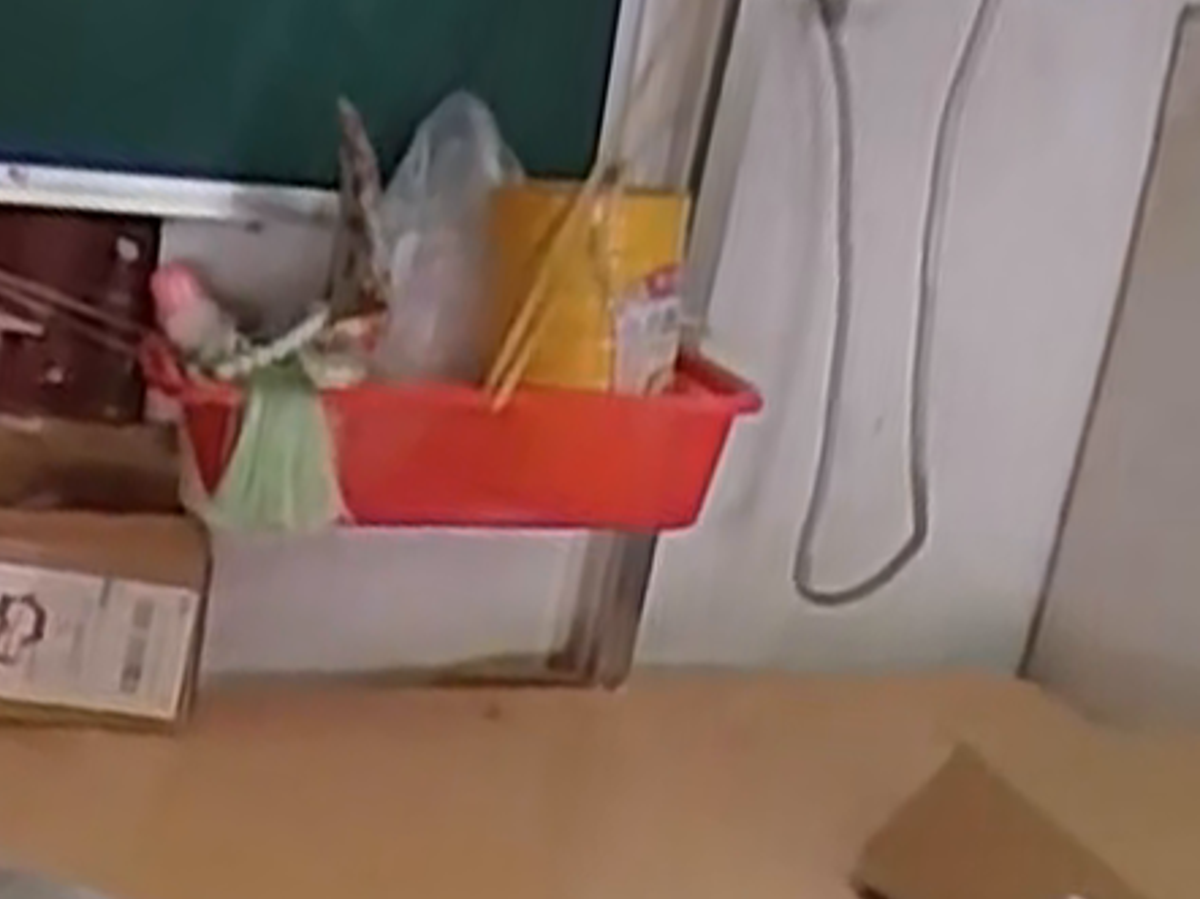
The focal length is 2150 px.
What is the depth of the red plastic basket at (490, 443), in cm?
113.7
